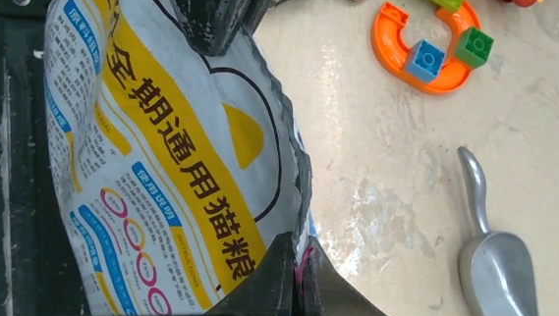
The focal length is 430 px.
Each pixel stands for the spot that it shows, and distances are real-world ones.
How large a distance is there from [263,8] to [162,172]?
0.086 metres

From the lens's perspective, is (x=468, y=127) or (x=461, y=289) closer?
(x=461, y=289)

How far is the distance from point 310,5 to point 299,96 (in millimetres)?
103

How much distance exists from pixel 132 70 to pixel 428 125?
15.05 inches

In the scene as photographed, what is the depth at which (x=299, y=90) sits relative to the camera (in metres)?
0.447

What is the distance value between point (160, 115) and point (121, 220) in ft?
0.248

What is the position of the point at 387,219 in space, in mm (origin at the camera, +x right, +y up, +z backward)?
(115, -65, -444)

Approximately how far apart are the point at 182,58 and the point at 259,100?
0.110 feet

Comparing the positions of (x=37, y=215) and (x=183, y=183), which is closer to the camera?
(x=183, y=183)

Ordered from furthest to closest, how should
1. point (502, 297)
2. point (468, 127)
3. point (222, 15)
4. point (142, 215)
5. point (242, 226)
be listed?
point (468, 127) > point (502, 297) > point (142, 215) > point (242, 226) > point (222, 15)

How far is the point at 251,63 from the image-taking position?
13.6 cm

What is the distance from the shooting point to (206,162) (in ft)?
0.530

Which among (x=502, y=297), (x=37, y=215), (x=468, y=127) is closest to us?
(x=37, y=215)

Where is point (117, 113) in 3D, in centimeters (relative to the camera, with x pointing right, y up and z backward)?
(-6.7, 1.8, -18.2)

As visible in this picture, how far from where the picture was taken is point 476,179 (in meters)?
0.424

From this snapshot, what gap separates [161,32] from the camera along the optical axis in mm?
152

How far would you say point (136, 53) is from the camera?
0.161 m

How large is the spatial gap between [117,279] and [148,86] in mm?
126

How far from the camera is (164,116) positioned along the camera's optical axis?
0.167m

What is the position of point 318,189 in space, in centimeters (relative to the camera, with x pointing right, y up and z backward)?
(4.0, -3.3, -43.2)

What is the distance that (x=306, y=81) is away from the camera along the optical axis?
1.479 ft

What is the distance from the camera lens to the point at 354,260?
16.81 inches

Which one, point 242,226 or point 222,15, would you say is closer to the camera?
point 222,15
